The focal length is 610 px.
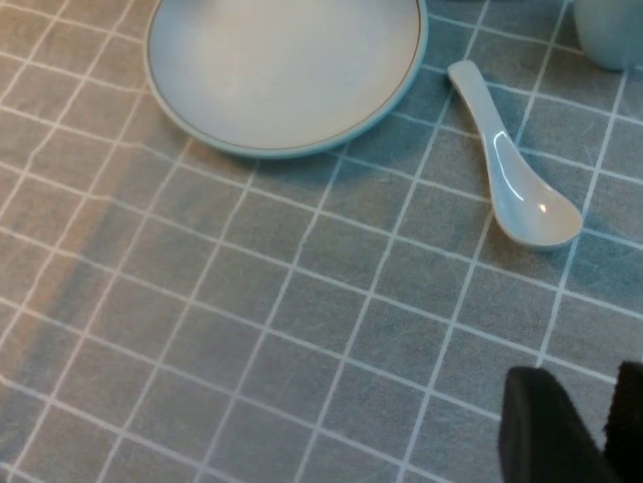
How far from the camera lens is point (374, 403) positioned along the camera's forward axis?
1.052 ft

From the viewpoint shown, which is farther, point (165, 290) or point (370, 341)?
point (165, 290)

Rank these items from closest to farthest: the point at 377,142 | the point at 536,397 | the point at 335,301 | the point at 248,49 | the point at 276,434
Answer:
the point at 536,397 < the point at 276,434 < the point at 335,301 < the point at 377,142 < the point at 248,49

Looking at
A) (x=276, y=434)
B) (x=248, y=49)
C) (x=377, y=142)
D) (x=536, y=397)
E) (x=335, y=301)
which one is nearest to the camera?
(x=536, y=397)

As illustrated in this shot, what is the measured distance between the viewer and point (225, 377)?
0.338 m

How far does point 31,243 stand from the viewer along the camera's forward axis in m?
0.388

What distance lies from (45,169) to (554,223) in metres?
0.316

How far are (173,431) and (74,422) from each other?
5.7 centimetres

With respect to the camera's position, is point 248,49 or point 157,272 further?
point 248,49

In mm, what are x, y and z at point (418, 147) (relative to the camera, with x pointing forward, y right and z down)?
(374, 60, -58)

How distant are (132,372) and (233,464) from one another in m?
0.078

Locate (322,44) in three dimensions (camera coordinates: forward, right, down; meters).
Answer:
(0.405, 0.001, -0.130)

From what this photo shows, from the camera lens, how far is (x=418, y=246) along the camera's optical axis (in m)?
0.350

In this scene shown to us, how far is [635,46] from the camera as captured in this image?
33.9 cm

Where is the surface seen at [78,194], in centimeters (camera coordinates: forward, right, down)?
(39.6, -15.3, -2.9)

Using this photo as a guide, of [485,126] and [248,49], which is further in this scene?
[248,49]

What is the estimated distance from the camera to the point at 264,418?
1.071 feet

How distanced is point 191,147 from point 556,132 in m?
0.228

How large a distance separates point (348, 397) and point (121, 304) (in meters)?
0.145

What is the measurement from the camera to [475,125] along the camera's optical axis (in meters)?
0.374

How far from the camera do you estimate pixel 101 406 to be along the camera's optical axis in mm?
342

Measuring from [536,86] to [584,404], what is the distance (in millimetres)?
195

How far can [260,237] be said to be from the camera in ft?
1.202
